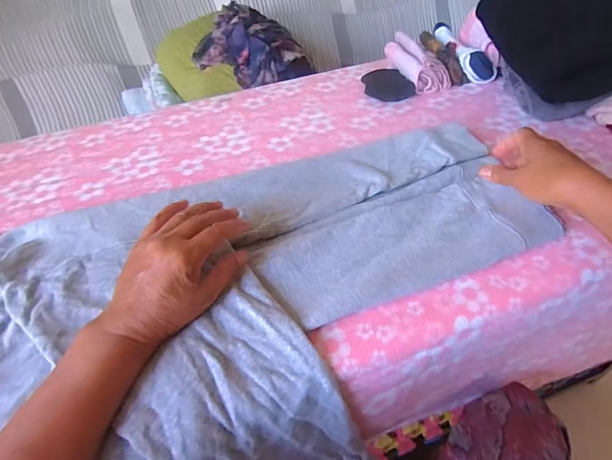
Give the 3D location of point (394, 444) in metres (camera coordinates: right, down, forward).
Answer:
(0.163, 0.393, 0.645)

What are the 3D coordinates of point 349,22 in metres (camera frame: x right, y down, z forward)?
(0.162, -0.772, 1.342)

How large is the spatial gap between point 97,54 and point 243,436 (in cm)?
134.5

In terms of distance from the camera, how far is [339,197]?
0.448 meters

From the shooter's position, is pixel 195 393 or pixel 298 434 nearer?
pixel 195 393

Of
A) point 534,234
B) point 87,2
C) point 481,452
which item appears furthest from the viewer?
point 87,2

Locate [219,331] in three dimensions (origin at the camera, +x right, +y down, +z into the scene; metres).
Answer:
(-0.078, 0.093, 0.325)

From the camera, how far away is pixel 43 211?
20.31 inches

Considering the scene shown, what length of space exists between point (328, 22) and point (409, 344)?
1305mm

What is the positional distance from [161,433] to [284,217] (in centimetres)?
25.2

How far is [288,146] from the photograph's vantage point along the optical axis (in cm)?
57.7

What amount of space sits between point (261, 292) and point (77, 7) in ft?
4.637

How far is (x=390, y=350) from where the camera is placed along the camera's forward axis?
31.9 cm

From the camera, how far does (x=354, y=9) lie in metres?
1.350

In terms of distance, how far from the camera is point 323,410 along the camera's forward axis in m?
0.324

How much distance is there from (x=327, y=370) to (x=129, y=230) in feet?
0.924

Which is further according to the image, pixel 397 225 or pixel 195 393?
pixel 397 225

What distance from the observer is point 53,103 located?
1.170 meters

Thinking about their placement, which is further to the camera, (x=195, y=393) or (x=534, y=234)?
(x=534, y=234)

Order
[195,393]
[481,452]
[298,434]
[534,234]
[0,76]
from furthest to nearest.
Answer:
[0,76] > [481,452] > [534,234] > [298,434] > [195,393]

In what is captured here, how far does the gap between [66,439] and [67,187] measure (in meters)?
0.412

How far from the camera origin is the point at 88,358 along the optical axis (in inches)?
11.09

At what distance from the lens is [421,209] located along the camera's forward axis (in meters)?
0.416
